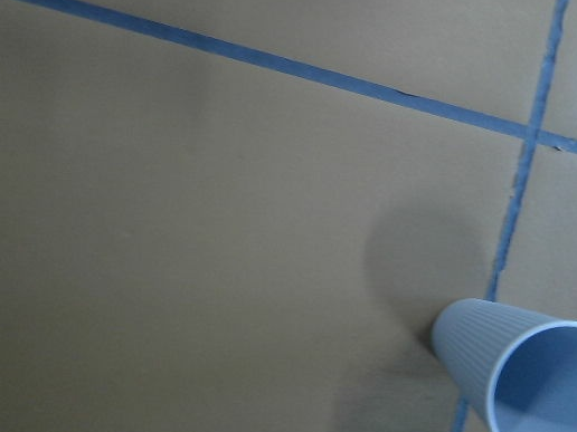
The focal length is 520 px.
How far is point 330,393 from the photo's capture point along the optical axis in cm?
37.2

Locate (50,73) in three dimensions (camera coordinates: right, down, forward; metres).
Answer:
(-0.153, -0.092, 0.332)

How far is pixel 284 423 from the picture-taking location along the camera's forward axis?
37.0 cm

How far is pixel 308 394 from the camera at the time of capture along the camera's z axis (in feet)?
1.21

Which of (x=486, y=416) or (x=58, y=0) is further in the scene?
(x=58, y=0)

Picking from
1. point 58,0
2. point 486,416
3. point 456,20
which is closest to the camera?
point 486,416

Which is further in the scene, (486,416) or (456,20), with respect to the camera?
(456,20)

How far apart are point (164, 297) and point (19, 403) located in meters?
0.12

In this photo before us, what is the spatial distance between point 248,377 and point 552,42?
0.32 m

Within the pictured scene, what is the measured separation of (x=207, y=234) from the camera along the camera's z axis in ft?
1.16

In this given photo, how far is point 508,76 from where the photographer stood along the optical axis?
0.37m

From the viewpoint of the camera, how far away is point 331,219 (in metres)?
0.36

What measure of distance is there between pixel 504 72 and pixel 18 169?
338 mm

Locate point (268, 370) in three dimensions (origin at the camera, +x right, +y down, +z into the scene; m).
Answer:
(-0.014, 0.107, 0.365)

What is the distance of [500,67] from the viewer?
367 mm

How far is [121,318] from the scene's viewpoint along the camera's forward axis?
0.35 metres

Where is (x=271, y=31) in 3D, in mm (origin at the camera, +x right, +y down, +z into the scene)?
(-12, -124, 346)

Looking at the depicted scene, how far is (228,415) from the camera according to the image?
36.4cm

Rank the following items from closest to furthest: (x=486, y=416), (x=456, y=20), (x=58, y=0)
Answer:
(x=486, y=416) < (x=58, y=0) < (x=456, y=20)

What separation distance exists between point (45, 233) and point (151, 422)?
0.15 meters

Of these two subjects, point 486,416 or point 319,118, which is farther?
point 319,118

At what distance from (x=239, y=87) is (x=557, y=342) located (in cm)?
25.6

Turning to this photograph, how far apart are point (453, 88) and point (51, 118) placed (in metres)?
0.27
